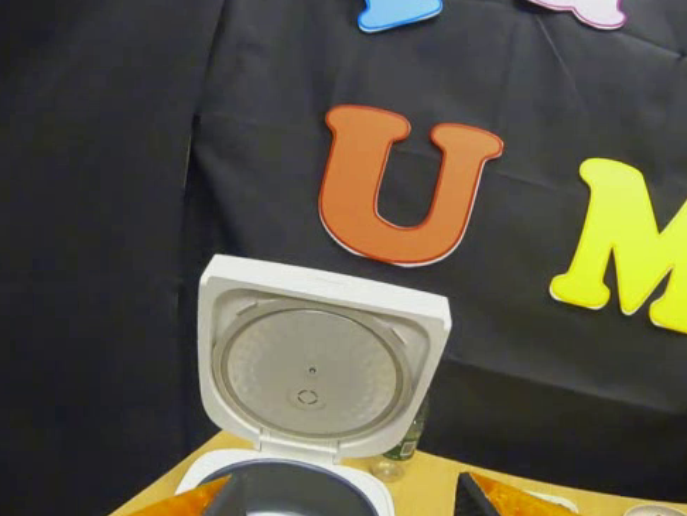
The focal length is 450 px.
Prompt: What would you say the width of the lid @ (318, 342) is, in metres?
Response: 0.220 metres wide.

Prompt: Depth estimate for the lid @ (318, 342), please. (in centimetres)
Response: It's about 39.7 centimetres away.

